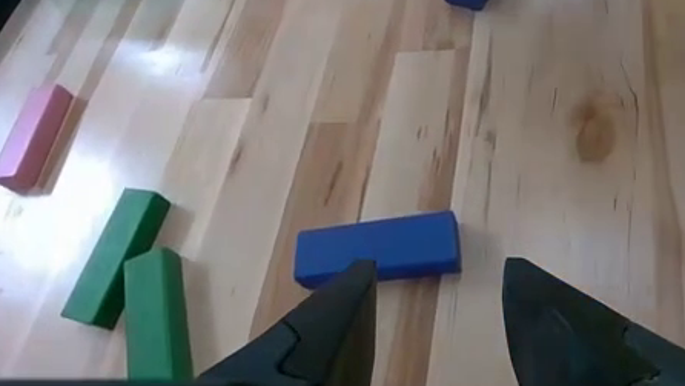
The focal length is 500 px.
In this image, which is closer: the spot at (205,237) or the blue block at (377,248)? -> The blue block at (377,248) is closer.
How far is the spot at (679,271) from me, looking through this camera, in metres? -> 0.184 m or so.
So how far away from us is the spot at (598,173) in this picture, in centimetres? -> About 21.5 cm.
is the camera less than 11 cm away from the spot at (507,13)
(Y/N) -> N
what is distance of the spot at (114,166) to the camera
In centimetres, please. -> About 32.8 cm from the camera.
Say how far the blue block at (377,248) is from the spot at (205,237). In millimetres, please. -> Close to 104 mm.
